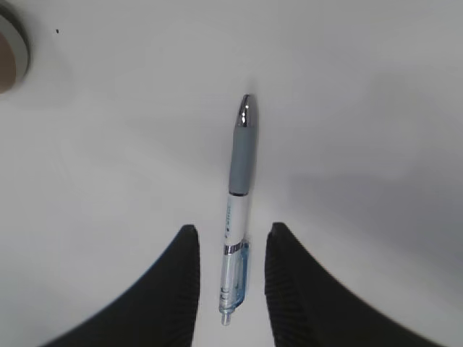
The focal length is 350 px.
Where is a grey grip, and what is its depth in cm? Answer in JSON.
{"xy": [243, 157], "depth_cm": 19.0}
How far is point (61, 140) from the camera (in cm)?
23.1
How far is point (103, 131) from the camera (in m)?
0.220
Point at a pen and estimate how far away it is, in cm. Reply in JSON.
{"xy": [234, 264], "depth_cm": 21.4}
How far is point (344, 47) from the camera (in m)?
0.170
